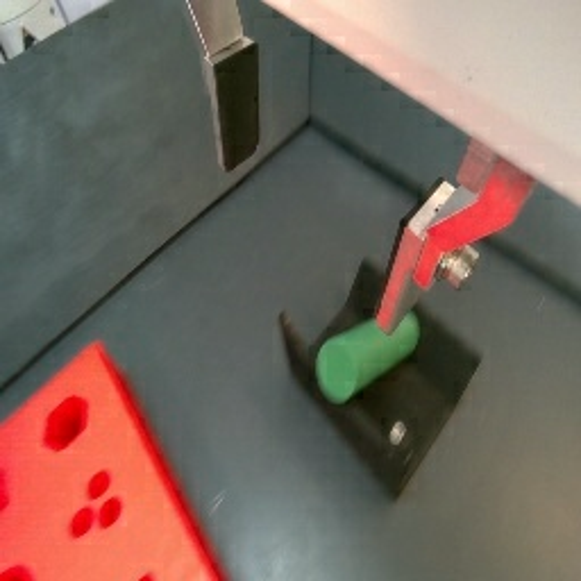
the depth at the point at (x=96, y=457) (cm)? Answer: About 27.0 centimetres
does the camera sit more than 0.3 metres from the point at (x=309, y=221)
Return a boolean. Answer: True
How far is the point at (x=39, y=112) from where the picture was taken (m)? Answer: About 0.380 metres
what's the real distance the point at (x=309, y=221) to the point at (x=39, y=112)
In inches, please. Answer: About 12.2 inches
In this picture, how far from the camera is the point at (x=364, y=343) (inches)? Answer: About 9.8 inches
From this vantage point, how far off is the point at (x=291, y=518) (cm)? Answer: About 27.8 centimetres
